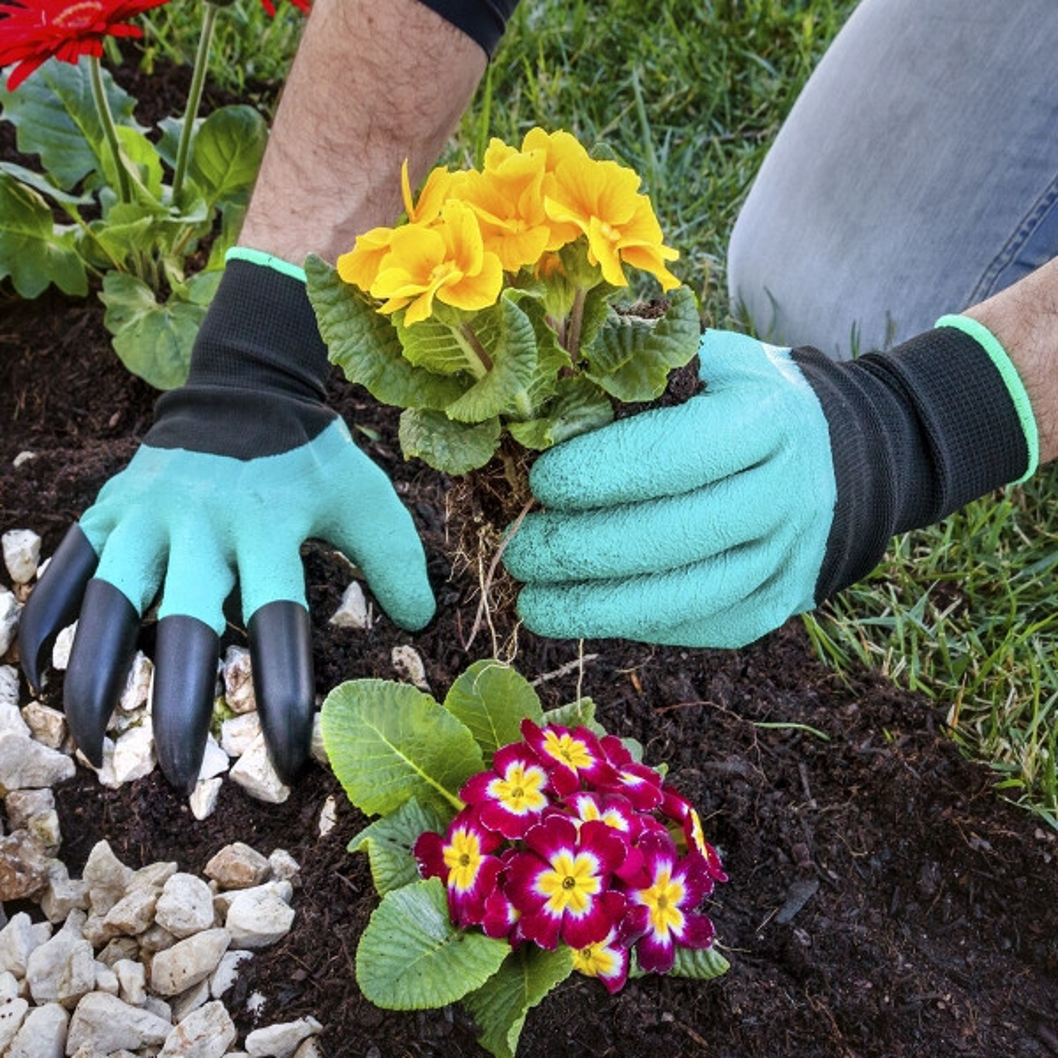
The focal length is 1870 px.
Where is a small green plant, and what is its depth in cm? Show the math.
Position in the image: (508, 302)
Endpoints: (332, 358), (670, 249)
Size in the image = √((670 − 332)² + (358 − 249)²) = 355 px
Physical size ≈ 13.6 cm
Distance from the camera = focal length × physical size ÷ size in the image = 1870 × 13.6 ÷ 355 = 71.6 cm
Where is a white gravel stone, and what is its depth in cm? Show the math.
Position in the image: (113, 1027)
Endpoints: (71, 1025), (171, 1028)
Size in the image = √((171 − 71)² + (1028 − 1025)²) = 100 px
Physical size ≈ 4.3 cm
Distance from the camera = focal length × physical size ÷ size in the image = 1870 × 4.3 ÷ 100 = 80.4 cm
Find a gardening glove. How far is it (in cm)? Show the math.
Position in the image: (221, 531)
Endpoints: (99, 764), (300, 283)
Size in the image = √((300 − 99)² + (764 − 283)²) = 521 px
Physical size ≈ 26.0 cm
Distance from the camera = focal length × physical size ÷ size in the image = 1870 × 26.0 ÷ 521 = 93.3 cm
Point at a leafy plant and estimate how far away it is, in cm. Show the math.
Position in the image: (514, 849)
Endpoints: (323, 718), (715, 976)
Size in the image = √((715 − 323)² + (976 − 718)²) = 469 px
Physical size ≈ 19.7 cm
Distance from the camera = focal length × physical size ÷ size in the image = 1870 × 19.7 ÷ 469 = 78.5 cm
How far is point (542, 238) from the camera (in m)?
0.69
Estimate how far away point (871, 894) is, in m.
0.91
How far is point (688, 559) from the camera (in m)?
0.80
